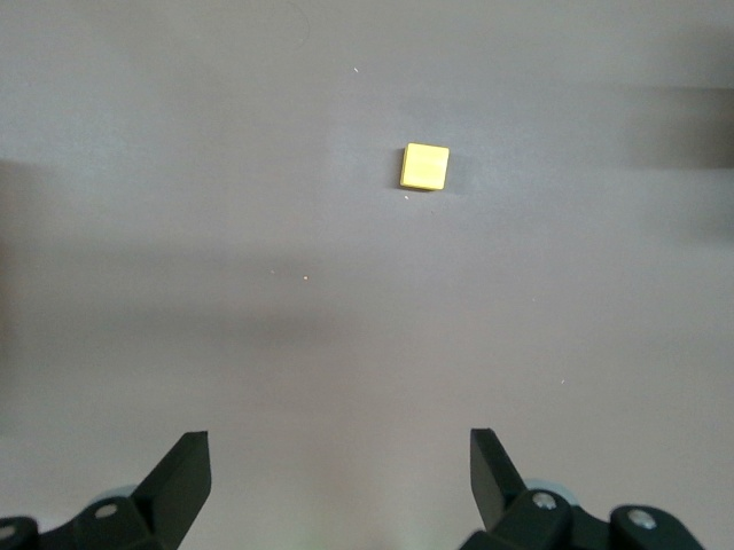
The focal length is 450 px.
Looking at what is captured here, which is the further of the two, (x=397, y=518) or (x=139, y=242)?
(x=397, y=518)

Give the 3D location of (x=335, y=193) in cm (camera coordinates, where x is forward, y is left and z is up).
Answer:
(58.5, 4.5, 11.0)

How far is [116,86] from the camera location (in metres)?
0.562

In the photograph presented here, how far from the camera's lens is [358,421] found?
636mm

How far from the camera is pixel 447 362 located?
62.2 cm

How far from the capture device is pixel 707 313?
610 mm

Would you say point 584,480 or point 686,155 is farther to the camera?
point 584,480

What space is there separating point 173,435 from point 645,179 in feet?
2.441

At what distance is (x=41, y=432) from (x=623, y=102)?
92.4 centimetres

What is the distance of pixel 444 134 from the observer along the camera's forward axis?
0.572 m

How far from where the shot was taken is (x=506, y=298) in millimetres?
607

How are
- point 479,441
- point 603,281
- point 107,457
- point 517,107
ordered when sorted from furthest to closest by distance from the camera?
point 107,457
point 603,281
point 517,107
point 479,441

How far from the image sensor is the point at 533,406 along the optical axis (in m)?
0.632

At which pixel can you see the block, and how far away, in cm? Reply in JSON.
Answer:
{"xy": [424, 167], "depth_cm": 53.6}

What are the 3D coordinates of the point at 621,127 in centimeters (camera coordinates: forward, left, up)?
(57.0, -32.5, 19.3)

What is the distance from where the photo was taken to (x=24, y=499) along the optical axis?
0.657 metres

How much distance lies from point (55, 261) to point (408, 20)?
56.6 centimetres

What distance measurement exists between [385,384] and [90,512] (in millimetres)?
542
